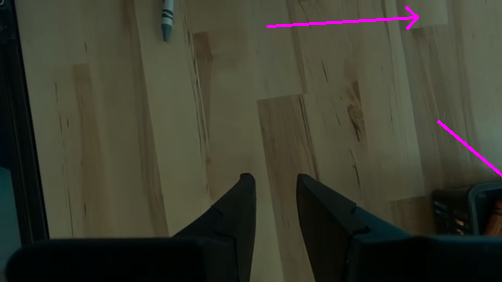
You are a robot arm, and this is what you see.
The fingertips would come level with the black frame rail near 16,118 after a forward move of 0.102 m.
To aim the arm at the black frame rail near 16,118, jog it 0.206 m left and 0.002 m up.
